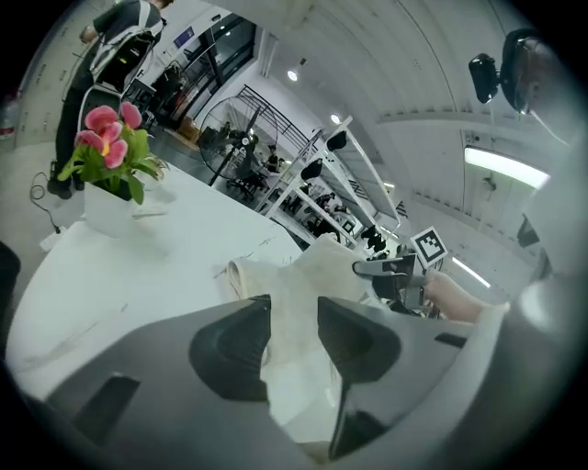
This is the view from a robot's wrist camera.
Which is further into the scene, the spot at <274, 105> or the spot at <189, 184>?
The spot at <274, 105>
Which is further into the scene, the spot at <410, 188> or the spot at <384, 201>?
The spot at <410, 188>
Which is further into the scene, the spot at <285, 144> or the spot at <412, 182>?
The spot at <285, 144>
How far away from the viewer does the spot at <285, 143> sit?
About 6.20 m
